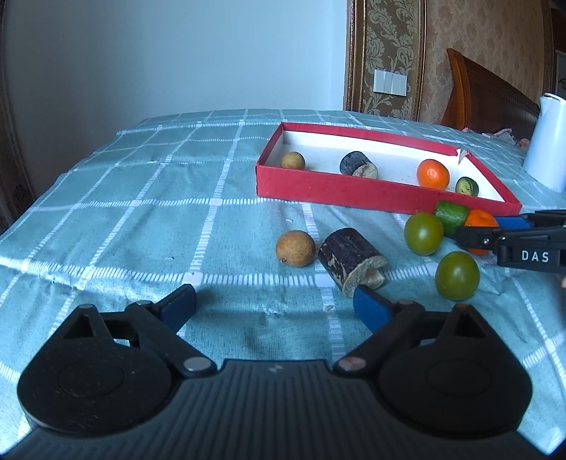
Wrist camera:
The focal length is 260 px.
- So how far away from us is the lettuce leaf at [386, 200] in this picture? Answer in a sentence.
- I can't see the lettuce leaf here.
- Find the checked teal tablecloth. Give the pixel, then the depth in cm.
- [141, 212], 24.2 cm
